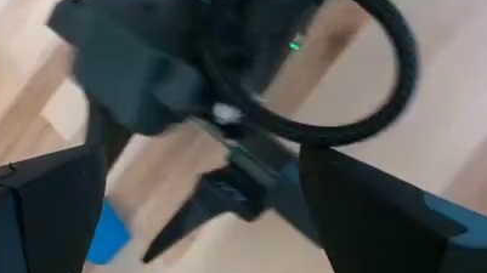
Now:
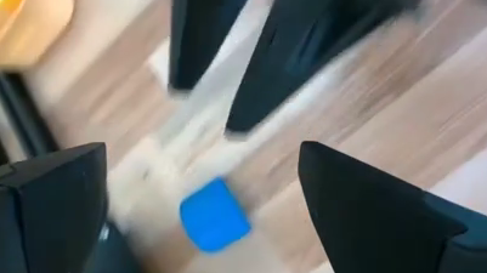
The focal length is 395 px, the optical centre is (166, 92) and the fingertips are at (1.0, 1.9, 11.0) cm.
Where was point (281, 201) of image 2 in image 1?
[151, 207]
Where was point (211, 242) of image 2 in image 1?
[101, 255]
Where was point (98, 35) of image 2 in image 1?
[3, 98]
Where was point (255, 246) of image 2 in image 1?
[135, 249]
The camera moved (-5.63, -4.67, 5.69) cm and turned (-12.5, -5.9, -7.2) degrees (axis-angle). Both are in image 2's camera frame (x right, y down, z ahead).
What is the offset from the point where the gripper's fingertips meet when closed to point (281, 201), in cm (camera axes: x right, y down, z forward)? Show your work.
Same point in image 1: (151, 207)
Lens distortion: small
Corrected for the turn = (151, 207) rotated by (12.5, 5.9, 7.2) degrees = (183, 118)
Shift in x = 183 - 281 = -98 px
Pixels from centre = 183 - 166 = 17 px
Depth = (focal length * move right - pixels from centre * move ahead) / shift = (395 * (-5.63) - 17 * 5.69) / (-98) = (-2223.85 - 96.73) / (-98) = -2320.58 / (-98) = 23.7 cm
Right of the camera = (x - centre x) * depth / focal length = (281 - 166) * 23.7 / 395 = 6.9 cm
Down from the camera = (y - centre y) * depth / focal length = (201 - 92) * 23.7 / 395 = 6.5 cm
Offset = (right, down, depth) - fingertips = (6.9, 6.5, 23.7) - (1.0, 1.9, 11.0) = (5.9, 4.6, 12.7) cm
Between the fingers? no
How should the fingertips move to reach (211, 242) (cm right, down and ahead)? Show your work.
Same point in image 1: (101, 255)
Lens distortion: small
Corrected for the turn = (101, 255) rotated by (12.5, 5.9, 7.2) degrees = (132, 154)
Shift in y = 154 - 242 = -88 px
Pixels from centre = 154 - 92 = 62 px
Depth = (focal length * move down - pixels from centre * move ahead) / shift = (395 * (-4.67) - 62 * 5.69) / (-88) = (-1844.65 - 352.78) / (-88) = -2197.43 / (-88) = 25.0 cm
Right of the camera = (x - centre x) * depth / focal length = (211 - 166) * 25.0 / 395 = 2.8 cm
Down from the camera = (y - centre y) * depth / focal length = (242 - 92) * 25.0 / 395 = 9.5 cm
Offset = (right, down, depth) - fingertips = (2.8, 9.5, 25.0) - (1.0, 1.9, 11.0) = (1.8, 7.6, 14.0) cm
Between the fingers? no
